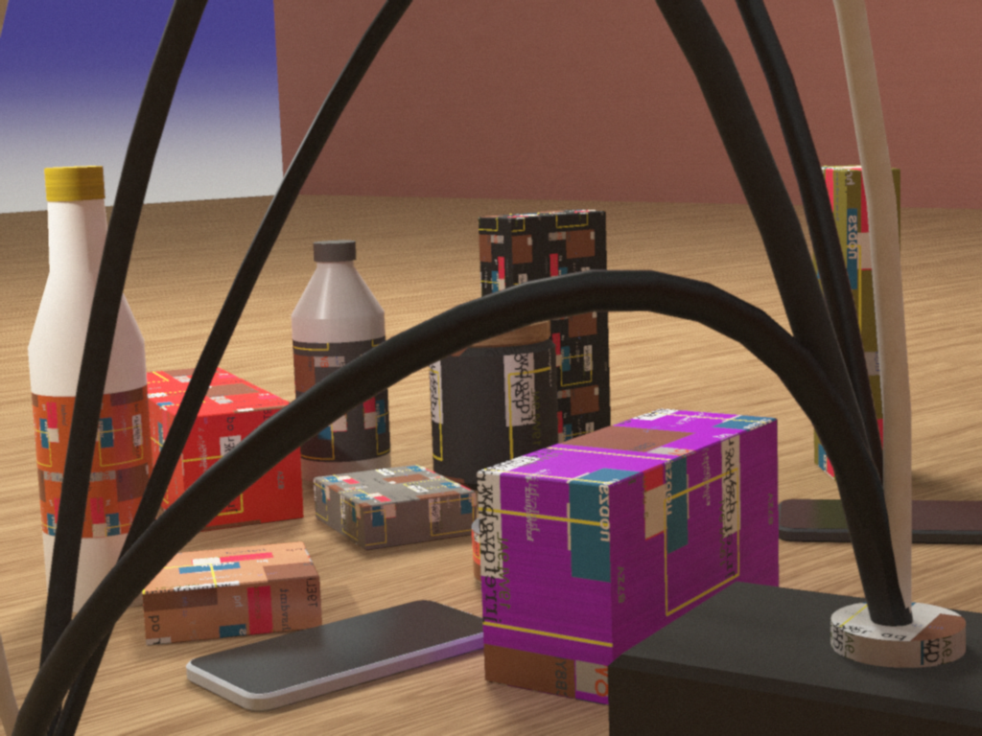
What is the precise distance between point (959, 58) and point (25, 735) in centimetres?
377.9

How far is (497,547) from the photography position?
2.335 feet

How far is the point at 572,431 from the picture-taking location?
1.206 m

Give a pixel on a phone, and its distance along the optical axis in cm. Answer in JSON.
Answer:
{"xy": [338, 655], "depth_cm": 74.5}

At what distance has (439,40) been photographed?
5.309 metres

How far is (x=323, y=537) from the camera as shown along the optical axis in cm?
99.3

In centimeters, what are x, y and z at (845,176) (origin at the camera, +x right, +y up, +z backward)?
(22.4, 12.1, -103.2)

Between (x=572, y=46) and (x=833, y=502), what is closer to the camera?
(x=833, y=502)

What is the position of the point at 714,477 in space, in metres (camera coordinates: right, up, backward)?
(0.104, -0.051, -0.757)

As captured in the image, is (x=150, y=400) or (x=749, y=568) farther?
(x=150, y=400)

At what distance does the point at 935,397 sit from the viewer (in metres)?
1.394

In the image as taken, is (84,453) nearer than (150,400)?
Yes

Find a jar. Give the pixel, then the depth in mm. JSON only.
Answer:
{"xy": [494, 402], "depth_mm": 1086}

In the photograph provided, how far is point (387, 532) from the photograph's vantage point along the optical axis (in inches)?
37.83

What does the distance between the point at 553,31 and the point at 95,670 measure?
4.595 metres

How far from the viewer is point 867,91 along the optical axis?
11.05 inches

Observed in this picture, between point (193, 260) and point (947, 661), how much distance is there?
9.675 ft

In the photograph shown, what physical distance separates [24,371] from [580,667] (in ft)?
3.875

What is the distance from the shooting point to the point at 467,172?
5284mm
